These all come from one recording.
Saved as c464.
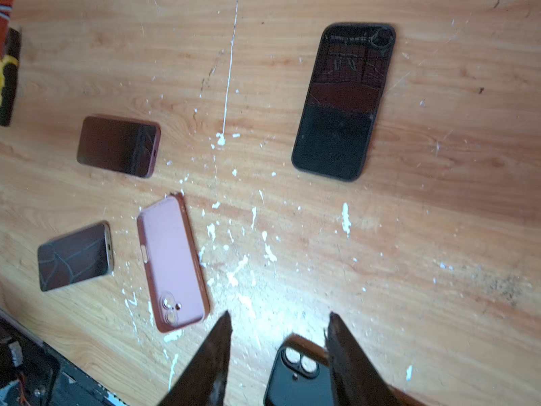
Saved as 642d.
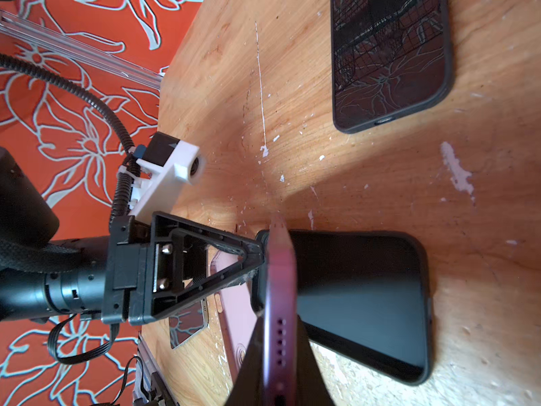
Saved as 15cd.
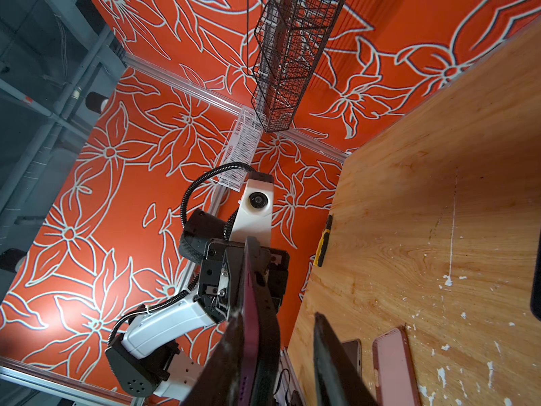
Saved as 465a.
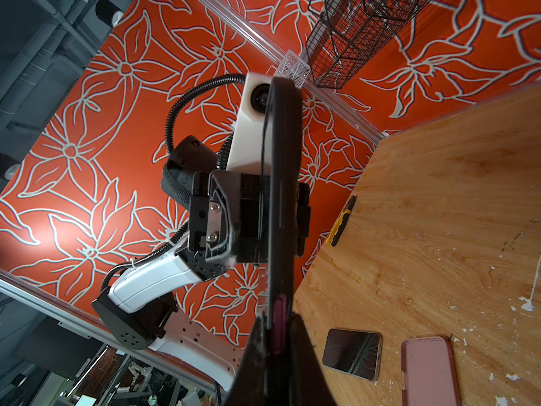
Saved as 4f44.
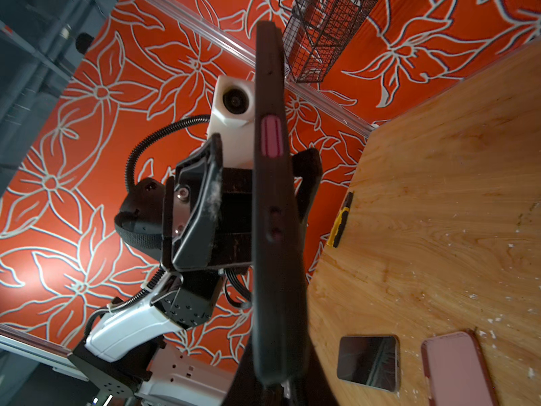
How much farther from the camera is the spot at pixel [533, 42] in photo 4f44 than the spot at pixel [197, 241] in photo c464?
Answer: 67 millimeters
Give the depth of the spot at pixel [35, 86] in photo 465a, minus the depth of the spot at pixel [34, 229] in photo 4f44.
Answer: 1214 millimeters
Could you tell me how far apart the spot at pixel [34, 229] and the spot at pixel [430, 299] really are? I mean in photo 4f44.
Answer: 989 millimeters
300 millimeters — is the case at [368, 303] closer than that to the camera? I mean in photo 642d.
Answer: yes
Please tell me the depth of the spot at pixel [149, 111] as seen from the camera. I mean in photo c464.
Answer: 331 millimeters
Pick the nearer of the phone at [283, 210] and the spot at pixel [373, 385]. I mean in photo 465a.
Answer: the phone at [283, 210]
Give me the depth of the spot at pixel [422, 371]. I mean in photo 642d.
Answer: 117 millimeters
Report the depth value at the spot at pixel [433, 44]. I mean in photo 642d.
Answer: 117 millimeters
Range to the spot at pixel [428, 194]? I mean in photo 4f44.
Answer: 433 millimeters
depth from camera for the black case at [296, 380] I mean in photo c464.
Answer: 235 millimeters
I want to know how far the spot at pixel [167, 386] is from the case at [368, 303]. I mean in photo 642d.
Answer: 473 millimeters
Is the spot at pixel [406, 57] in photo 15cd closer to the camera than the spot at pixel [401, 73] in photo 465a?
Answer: yes
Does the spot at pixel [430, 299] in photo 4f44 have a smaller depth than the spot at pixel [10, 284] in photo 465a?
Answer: yes
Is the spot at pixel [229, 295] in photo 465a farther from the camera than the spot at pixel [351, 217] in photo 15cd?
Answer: yes
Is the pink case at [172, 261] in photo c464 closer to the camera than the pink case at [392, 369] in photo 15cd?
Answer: yes
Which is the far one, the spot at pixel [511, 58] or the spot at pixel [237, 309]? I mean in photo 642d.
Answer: the spot at pixel [237, 309]
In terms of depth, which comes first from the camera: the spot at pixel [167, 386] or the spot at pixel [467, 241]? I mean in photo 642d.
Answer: the spot at pixel [467, 241]
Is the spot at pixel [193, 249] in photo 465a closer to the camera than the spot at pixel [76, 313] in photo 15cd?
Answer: yes
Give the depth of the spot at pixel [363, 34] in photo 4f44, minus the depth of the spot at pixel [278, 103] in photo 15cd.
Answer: -221 millimeters
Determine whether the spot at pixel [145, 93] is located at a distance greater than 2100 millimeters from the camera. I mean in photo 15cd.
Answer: no
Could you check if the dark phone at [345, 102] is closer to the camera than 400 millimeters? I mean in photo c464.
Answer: yes
